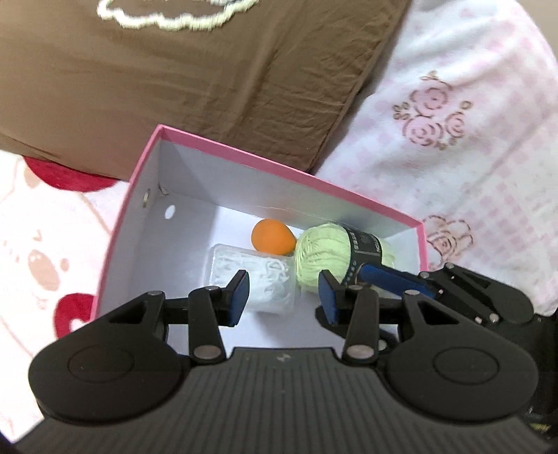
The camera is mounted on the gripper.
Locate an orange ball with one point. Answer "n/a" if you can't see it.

(272, 241)

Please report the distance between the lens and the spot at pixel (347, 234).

Approx. 10.3 inches

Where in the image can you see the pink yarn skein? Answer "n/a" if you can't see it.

n/a

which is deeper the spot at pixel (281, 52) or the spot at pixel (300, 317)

The spot at pixel (300, 317)

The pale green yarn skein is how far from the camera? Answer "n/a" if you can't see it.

Approx. 10.0 inches

